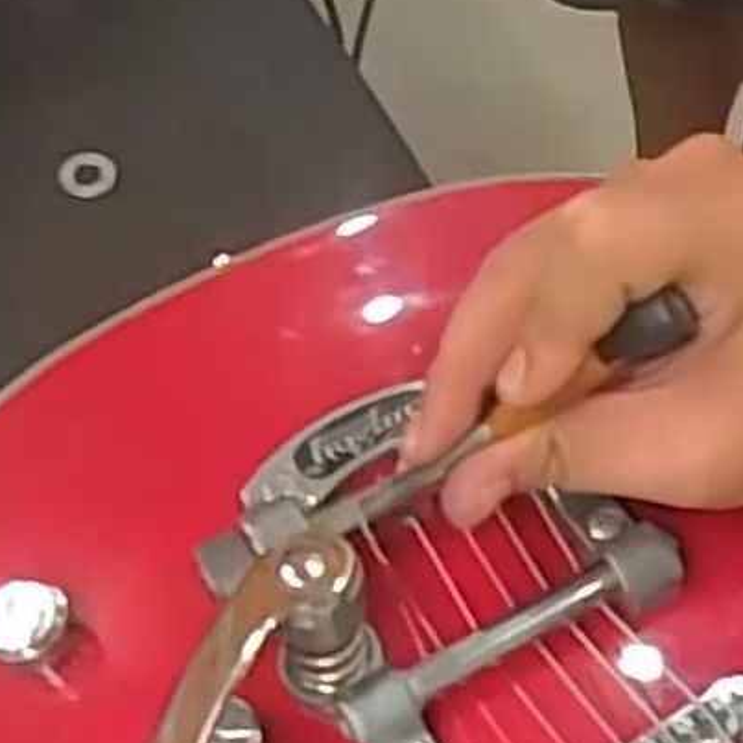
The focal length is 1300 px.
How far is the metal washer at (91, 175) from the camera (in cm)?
45.8
